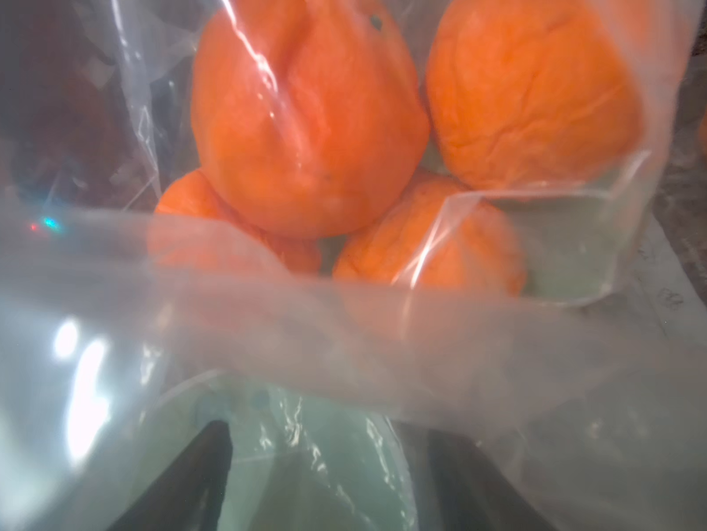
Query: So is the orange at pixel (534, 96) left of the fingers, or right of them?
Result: Right.
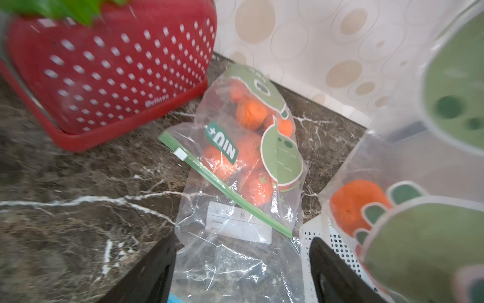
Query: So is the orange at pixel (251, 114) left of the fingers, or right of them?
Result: Right.
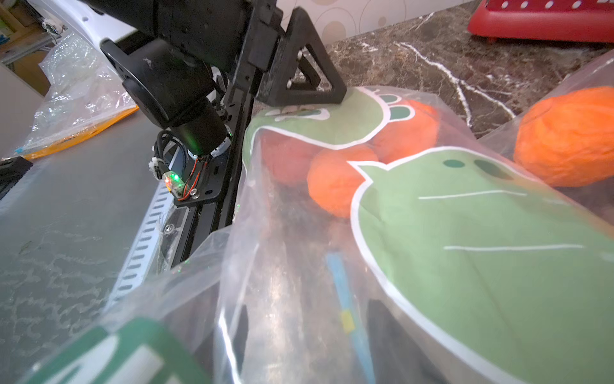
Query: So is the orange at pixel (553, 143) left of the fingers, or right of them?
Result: Right.
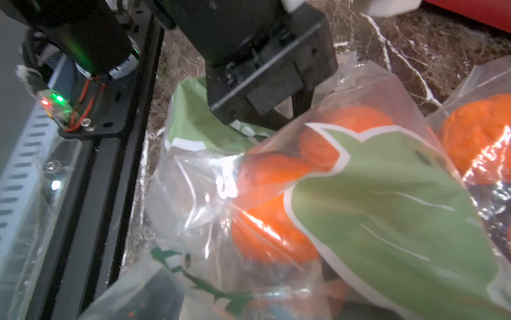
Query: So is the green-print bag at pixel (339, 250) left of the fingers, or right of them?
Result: Right.
